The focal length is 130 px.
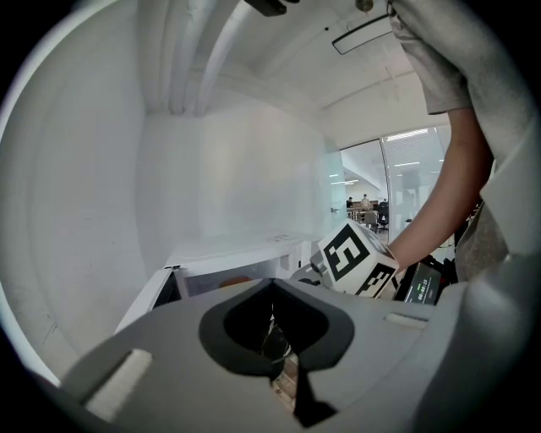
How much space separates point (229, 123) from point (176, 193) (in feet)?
2.752

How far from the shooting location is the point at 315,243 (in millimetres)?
347

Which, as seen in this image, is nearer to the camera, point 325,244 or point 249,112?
point 325,244

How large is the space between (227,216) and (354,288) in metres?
1.099

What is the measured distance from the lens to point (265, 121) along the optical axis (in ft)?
4.238

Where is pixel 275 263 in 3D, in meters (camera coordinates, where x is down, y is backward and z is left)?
(0.164, -0.420, -0.018)

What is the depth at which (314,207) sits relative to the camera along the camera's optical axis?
5.805 feet

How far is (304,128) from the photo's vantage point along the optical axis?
5.500 ft

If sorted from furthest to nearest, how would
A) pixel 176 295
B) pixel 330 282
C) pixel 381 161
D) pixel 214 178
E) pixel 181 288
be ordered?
pixel 381 161
pixel 214 178
pixel 181 288
pixel 176 295
pixel 330 282

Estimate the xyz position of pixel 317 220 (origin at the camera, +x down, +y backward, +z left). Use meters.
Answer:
(0.071, -1.821, -0.690)

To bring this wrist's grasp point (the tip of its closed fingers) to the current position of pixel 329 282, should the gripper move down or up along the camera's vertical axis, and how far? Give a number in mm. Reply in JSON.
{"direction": "down", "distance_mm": 38}

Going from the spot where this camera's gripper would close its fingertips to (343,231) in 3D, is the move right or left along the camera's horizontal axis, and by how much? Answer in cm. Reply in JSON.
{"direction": "right", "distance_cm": 8.2}

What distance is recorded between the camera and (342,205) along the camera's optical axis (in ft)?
7.458

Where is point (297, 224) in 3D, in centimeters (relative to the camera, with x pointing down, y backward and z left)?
(11.3, -157.7, -33.1)

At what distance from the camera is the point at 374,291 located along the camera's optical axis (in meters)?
0.105

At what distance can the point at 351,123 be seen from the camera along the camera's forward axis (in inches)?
75.71

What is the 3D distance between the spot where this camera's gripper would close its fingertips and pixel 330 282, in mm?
93

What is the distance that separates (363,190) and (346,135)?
217.9cm

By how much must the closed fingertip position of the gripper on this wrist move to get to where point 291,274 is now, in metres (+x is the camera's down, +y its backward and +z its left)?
(0.124, -0.249, -0.053)

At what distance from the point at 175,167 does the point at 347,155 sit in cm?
320.2

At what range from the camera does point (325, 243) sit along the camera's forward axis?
6.56 inches

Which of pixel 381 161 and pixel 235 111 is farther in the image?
pixel 381 161

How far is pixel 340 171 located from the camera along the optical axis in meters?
2.244

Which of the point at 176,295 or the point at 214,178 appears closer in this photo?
the point at 176,295

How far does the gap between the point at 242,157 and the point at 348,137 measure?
2.249 metres

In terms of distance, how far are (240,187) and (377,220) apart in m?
4.402

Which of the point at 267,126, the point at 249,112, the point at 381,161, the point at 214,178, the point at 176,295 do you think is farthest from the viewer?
the point at 381,161
